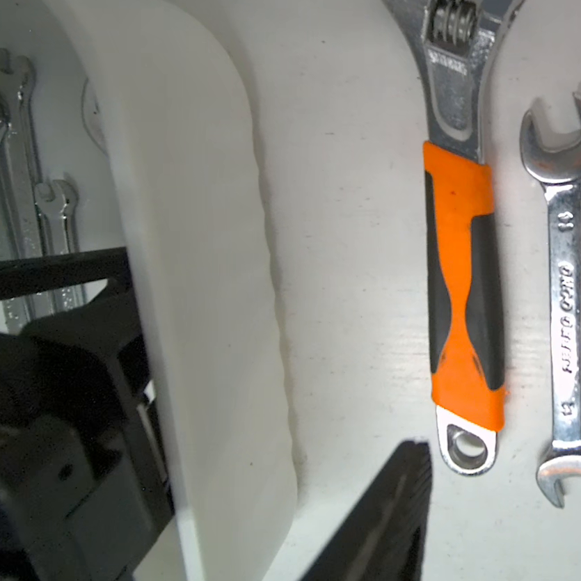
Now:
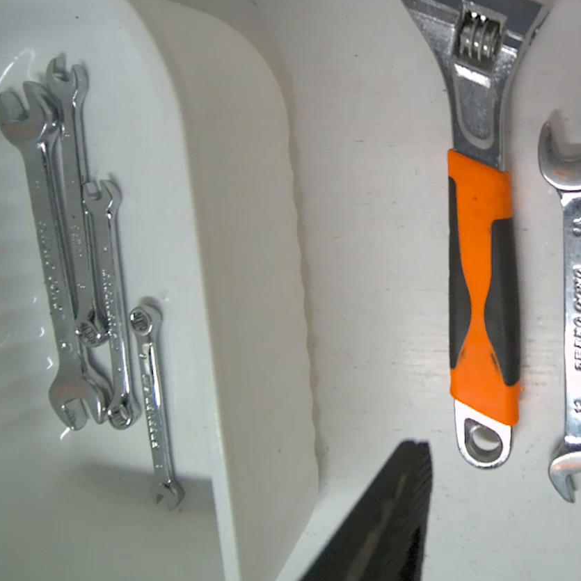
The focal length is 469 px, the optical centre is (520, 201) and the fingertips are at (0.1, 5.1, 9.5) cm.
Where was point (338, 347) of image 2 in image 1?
[313, 351]
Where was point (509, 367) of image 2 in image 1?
[493, 369]
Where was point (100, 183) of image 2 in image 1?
[54, 183]
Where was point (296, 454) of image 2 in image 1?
[272, 463]
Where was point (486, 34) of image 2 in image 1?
[461, 16]
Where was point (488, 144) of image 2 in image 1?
[465, 135]
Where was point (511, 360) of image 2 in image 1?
[495, 362]
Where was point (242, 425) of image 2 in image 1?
[204, 440]
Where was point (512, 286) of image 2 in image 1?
[494, 285]
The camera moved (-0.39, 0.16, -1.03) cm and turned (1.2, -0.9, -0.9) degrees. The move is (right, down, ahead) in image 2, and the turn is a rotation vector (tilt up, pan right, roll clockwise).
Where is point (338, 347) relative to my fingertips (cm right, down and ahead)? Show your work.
Match in image 1: (313, 351)
Lens distortion: small
With the camera's turn undone = (313, 351) rotated by (-1.2, 0.9, 0.9) degrees = (318, 358)
Disparity in x = 318 - 338 = -20 px
Pixels from centre = 318 - 520 = -202 px
Depth = (focal length * move right - pixels from centre * move ahead) / disparity = (469 * (-0.39) - (-202) * (-1.03)) / (-20) = (-182.91 - 208.06) / (-20) = -390.97 / (-20) = 19.5 cm
Right of the camera ~ -7.6 cm
Down from the camera ~ 5.7 cm
Offset = (right, down, depth) - fingertips = (-7.6, 5.7, 19.5) - (0.1, 5.1, 9.5) = (-7.7, 0.6, 10.0) cm
Between the fingers? no
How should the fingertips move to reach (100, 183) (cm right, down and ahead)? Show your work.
Match in image 1: (54, 183)
Lens distortion: small
With the camera's turn undone = (54, 183) rotated by (-1.2, 0.9, 0.9) degrees = (69, 186)
Disparity in x = 69 - 100 = -31 px
Pixels from centre = 69 - 520 = -451 px
Depth = (focal length * move right - pixels from centre * move ahead) / disparity = (469 * (-0.39) - (-451) * (-1.03)) / (-31) = (-182.91 - 464.53) / (-31) = -647.44 / (-31) = 20.9 cm
Right of the camera = (x - centre x) * depth / focal length = (100 - 520) * 20.9 / 469 = -18.7 cm
Down from the camera = (y - centre y) * depth / focal length = (183 - 201) * 20.9 / 469 = -0.8 cm
Offset = (right, down, depth) - fingertips = (-18.7, -0.8, 20.9) - (0.1, 5.1, 9.5) = (-18.8, -5.9, 11.4) cm
Between the fingers? no
